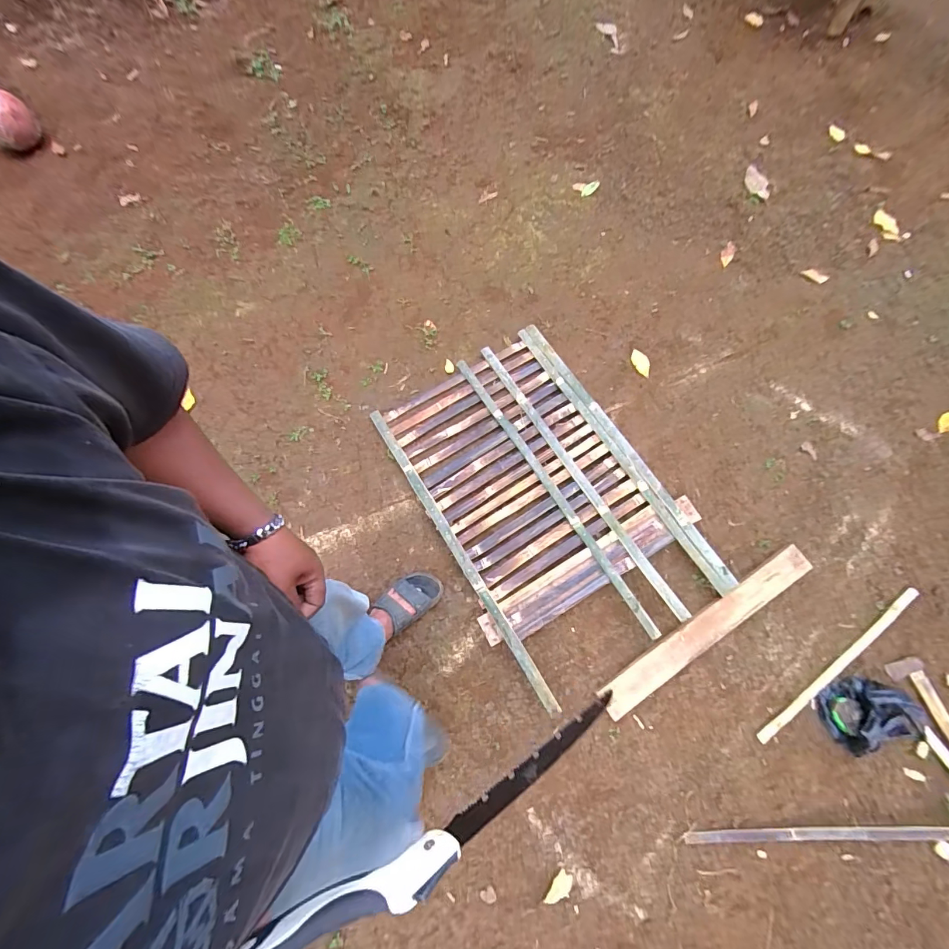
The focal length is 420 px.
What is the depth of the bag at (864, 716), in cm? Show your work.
Opposite edges: (818, 716), (926, 716)
Real size: about 28.3 cm
Size in pixels = 926 - 818 = 108 px
Distance from the camera = focal length * real size / size in pixels = 420 * 28.3 / 108 = 110.1 cm
